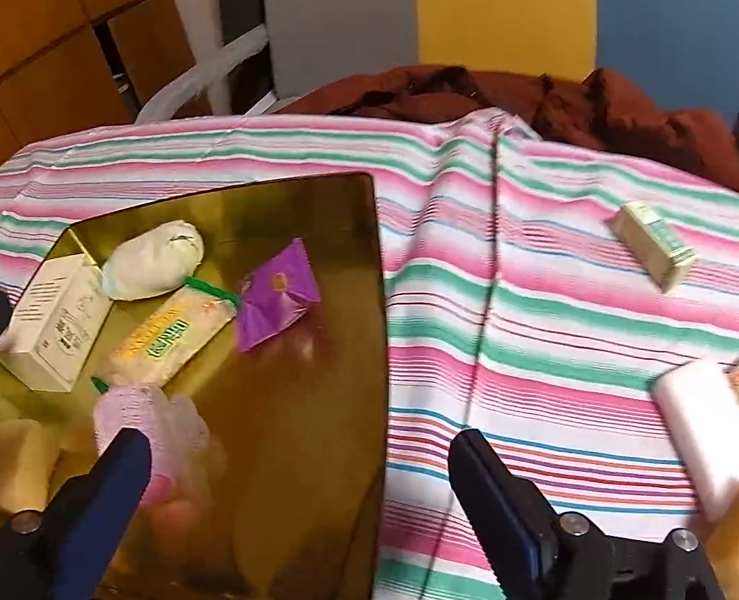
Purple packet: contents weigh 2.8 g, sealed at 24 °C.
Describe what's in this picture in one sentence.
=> A two-jawed gripper hovers over a striped cloth with a gold-coloured tray holding small packets, a box and other items, and a few more objects lie on the cloth to the right.
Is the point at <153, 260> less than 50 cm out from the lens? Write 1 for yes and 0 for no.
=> 1
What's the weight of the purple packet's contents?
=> 2.8 g
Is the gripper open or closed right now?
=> Open
